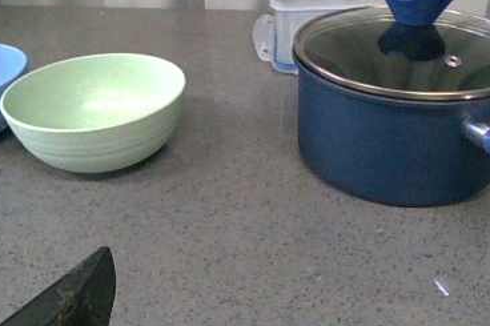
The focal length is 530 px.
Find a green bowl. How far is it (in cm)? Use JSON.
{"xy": [93, 113], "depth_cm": 44.9}
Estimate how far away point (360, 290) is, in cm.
29.4
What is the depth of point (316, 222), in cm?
34.5
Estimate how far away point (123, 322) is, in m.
0.276
